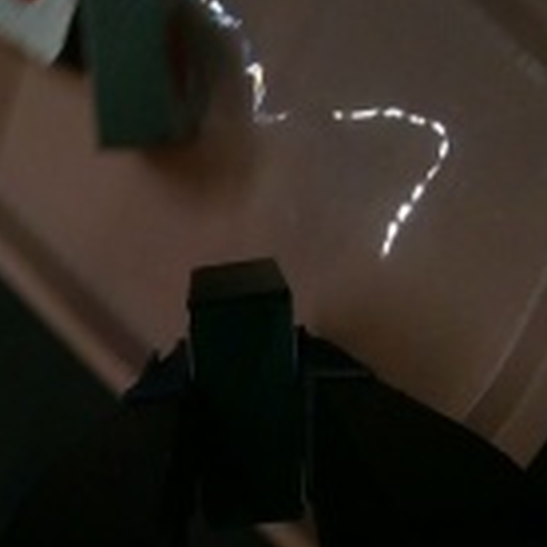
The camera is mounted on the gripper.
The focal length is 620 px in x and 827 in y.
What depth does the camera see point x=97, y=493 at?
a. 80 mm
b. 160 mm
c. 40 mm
a
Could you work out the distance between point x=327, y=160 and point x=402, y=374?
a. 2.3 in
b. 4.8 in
a
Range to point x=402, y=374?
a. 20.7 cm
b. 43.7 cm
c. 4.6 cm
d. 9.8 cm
a
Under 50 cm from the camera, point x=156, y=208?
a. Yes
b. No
a
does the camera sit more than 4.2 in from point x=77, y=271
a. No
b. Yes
b
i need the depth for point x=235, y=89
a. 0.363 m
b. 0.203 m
b
